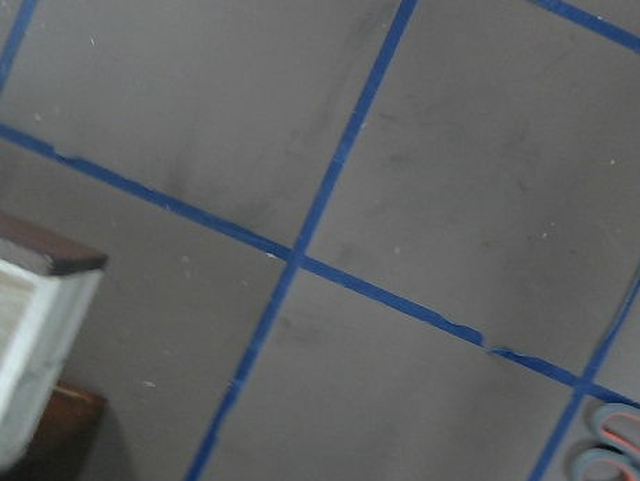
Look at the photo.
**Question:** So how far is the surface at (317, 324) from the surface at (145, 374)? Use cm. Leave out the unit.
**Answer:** 13.3

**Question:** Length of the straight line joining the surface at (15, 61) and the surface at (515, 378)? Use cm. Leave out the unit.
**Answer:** 42.8

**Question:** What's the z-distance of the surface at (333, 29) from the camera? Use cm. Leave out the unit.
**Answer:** 46.0

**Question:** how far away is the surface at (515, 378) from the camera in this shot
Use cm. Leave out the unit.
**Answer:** 47.5

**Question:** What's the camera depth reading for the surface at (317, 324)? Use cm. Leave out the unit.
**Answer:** 47.4

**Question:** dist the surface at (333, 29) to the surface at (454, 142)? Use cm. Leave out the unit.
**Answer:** 11.7

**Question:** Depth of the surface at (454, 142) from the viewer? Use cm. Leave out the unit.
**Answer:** 46.4

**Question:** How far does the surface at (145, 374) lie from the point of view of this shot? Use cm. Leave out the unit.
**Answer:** 47.8

